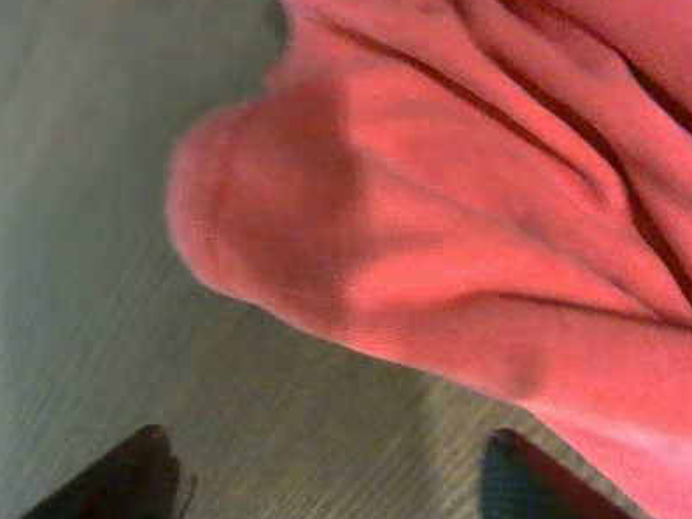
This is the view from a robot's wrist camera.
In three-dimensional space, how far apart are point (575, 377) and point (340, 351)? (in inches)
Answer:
Close to 3.3 in.
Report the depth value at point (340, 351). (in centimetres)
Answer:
Looks like 18.0 cm.
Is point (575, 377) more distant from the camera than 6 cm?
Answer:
yes
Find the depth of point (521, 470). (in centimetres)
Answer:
Looks like 7.9 cm.
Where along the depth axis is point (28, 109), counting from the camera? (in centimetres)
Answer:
Estimated at 26.2 cm.
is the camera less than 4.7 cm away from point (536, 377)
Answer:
no
